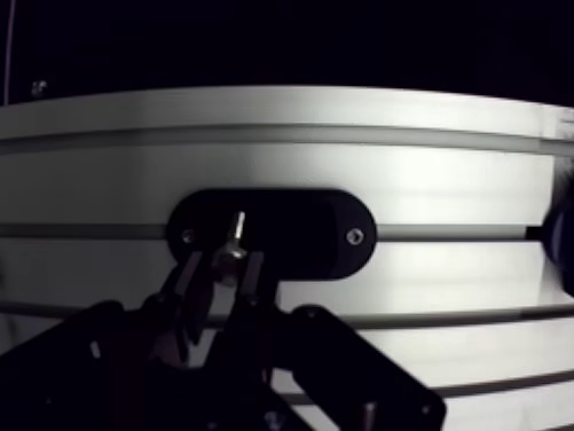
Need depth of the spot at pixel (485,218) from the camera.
Approx. 0.220 m
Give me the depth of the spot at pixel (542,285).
Approx. 0.227 m
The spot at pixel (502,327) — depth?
Approx. 0.232 m
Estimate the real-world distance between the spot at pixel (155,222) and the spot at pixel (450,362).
Approx. 0.185 m
